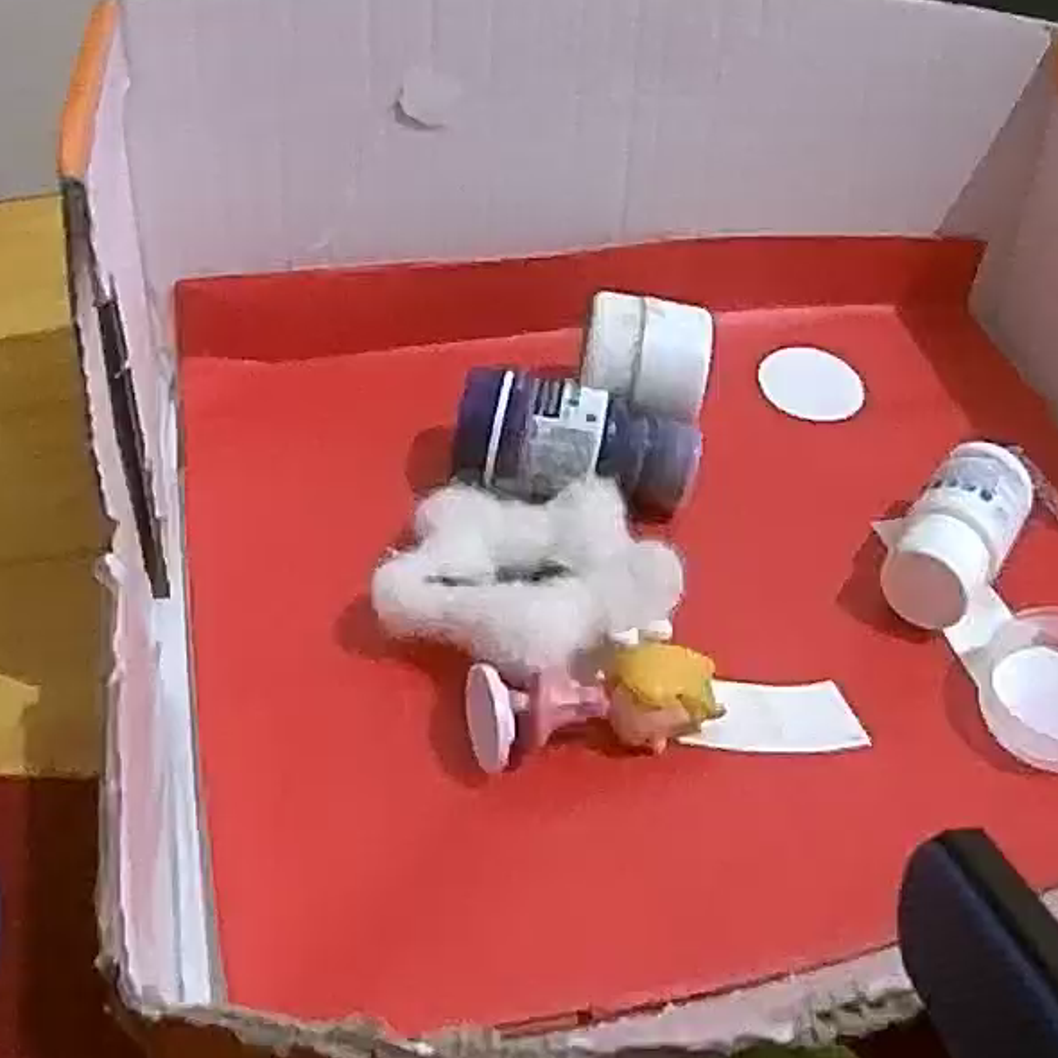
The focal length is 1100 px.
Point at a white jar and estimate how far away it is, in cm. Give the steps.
Position in the image: (646, 350)
Opposite edges: (585, 338), (710, 369)
Size in pixels = sqrt((710 - 585)^2 + (369 - 338)^2) = 129 px
True size ≈ 3.2 cm
Distance = focal length * true size / size in pixels = 1100 * 3.2 / 129 = 27.3 cm
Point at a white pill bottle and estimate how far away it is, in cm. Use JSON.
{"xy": [956, 520], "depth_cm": 23.7}
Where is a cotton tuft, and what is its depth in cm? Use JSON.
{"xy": [517, 574], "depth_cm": 23.5}
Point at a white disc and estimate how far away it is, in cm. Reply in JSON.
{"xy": [807, 381], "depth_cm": 31.0}
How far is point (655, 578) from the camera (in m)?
0.22
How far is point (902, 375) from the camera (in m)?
0.32
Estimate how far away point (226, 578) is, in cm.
24.8
